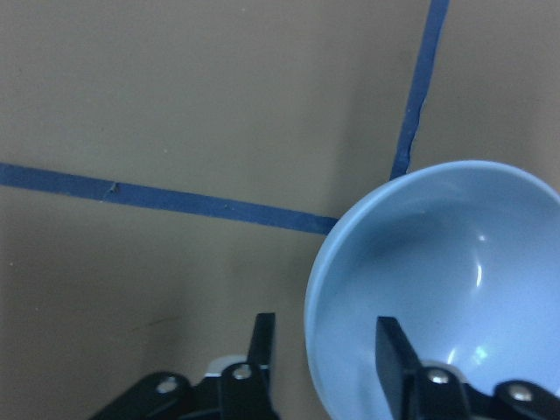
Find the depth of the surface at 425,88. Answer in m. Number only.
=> 0.215
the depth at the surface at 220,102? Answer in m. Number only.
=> 0.197
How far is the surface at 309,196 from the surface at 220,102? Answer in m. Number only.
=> 0.065
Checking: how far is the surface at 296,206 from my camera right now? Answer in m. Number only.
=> 0.212
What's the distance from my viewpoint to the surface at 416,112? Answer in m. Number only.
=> 0.216
